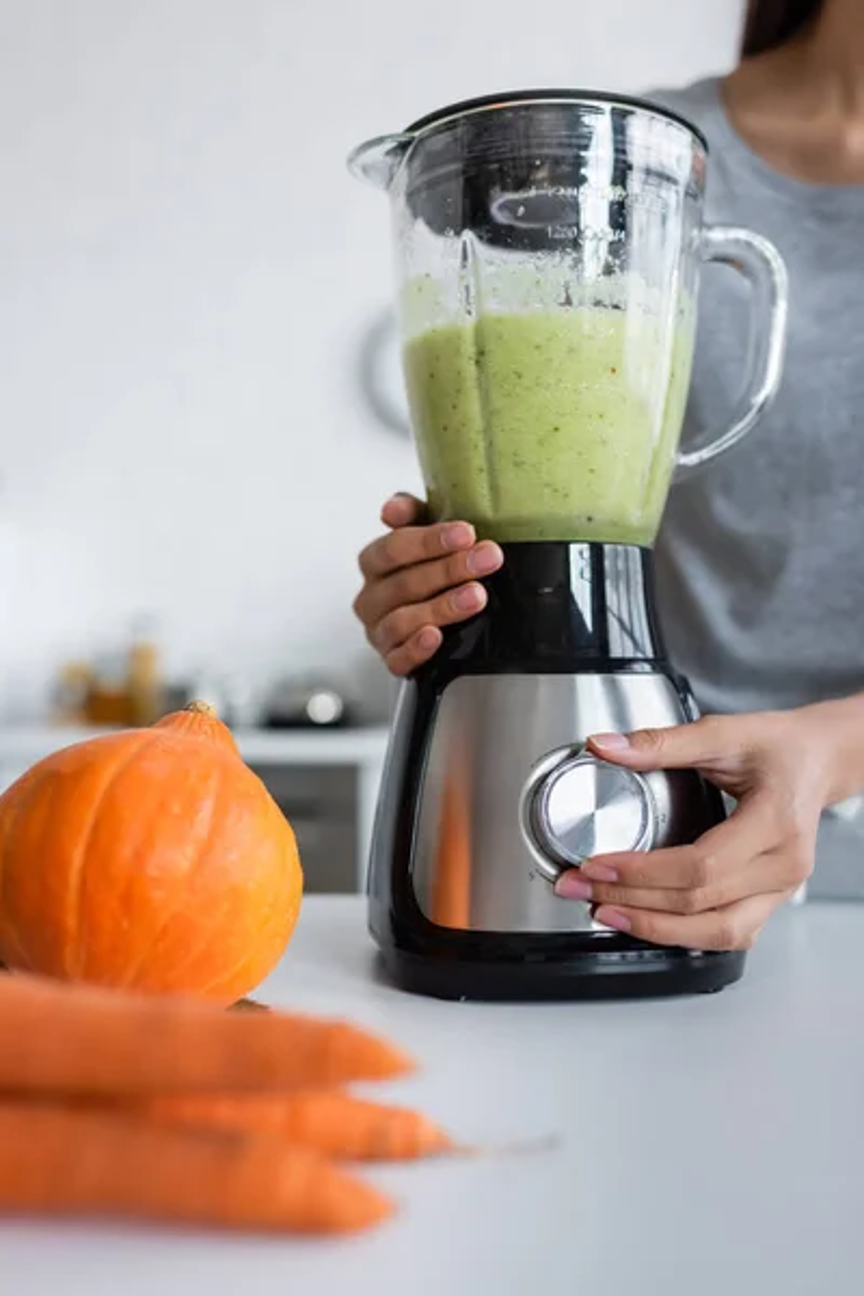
Input: So how far away from us is the blender pitcher located at 558,307 in this picture in cm? Number only.
Output: 94.1
Input: How far does pixel 182,1068 lie from the point of view of this shot in cm? Number only.
Output: 63.2
Input: How far away from the viewer does the blender lid located at 549,100 sit in cm? Number only.
Output: 91.5
